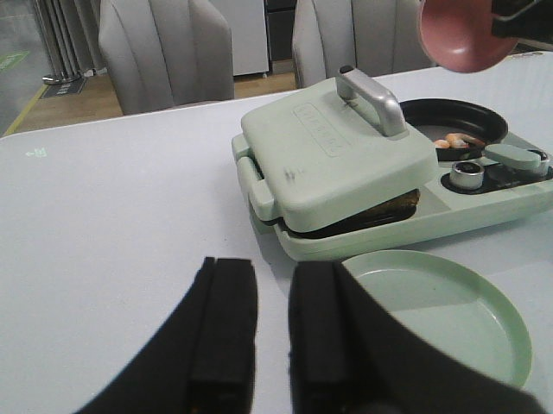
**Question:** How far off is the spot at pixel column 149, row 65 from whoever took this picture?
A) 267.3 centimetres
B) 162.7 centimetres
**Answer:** B

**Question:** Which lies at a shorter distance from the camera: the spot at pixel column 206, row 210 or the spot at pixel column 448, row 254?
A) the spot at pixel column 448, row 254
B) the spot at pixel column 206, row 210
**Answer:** A

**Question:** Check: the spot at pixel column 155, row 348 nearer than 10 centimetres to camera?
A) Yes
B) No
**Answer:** A

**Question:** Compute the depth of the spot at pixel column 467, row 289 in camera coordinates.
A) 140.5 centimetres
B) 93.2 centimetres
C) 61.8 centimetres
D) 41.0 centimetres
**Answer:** D

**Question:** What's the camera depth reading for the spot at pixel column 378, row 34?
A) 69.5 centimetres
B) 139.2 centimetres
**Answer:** B

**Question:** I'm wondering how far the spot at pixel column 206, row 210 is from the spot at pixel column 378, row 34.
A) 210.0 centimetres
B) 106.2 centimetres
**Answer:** B

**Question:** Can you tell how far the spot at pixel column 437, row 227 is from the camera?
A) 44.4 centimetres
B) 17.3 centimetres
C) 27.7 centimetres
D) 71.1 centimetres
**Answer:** A

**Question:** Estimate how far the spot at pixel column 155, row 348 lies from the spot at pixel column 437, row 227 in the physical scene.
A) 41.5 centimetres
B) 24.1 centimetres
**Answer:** A

